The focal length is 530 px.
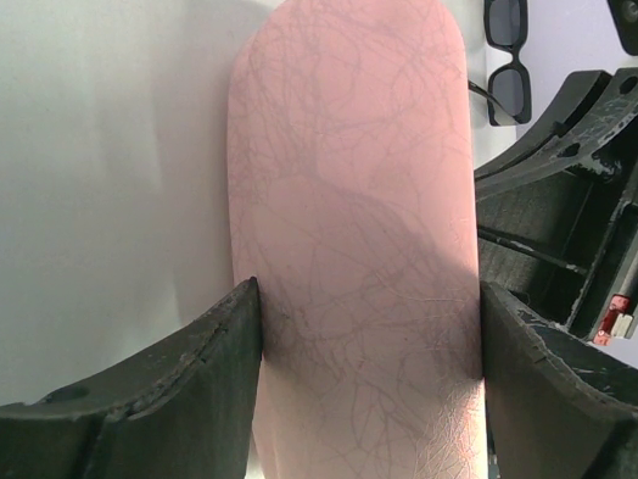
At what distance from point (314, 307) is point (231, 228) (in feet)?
0.140

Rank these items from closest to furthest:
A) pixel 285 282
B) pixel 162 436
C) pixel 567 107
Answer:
pixel 162 436
pixel 285 282
pixel 567 107

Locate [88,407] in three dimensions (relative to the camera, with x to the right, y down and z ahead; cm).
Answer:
(-2.9, 2.1, 7.0)

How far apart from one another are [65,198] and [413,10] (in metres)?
0.094

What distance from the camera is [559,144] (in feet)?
0.599

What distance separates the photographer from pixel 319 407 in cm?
13.3

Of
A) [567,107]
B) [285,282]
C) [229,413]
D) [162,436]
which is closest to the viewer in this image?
[162,436]

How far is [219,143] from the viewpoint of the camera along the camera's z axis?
17.3 cm

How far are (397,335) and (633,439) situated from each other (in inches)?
2.91

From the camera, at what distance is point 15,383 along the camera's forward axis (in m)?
0.114

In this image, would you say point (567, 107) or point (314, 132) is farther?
point (567, 107)

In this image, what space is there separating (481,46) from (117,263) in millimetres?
487

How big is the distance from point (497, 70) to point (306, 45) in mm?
460

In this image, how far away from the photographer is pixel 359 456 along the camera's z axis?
13.1 cm

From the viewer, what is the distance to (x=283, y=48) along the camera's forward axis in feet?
0.446

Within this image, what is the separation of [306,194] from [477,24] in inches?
18.45

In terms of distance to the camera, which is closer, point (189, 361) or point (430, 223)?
point (189, 361)

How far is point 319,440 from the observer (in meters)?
0.134

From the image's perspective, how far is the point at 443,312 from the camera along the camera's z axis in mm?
127

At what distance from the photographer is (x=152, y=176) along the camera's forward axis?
0.486ft

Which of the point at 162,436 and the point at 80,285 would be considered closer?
the point at 162,436

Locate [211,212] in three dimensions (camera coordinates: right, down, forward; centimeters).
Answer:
(-3.3, -0.8, 16.8)

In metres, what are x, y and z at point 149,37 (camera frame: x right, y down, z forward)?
(-0.046, -0.055, 0.148)
